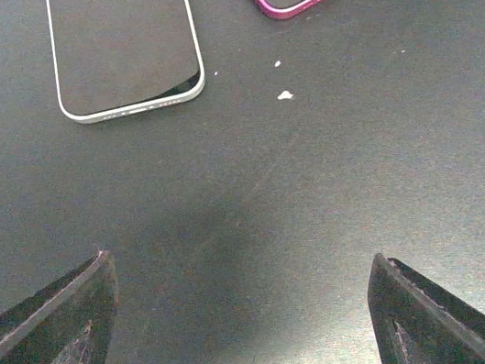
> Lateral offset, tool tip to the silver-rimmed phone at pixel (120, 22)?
Left 6.6cm
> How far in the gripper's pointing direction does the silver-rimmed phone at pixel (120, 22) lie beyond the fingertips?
12.8cm
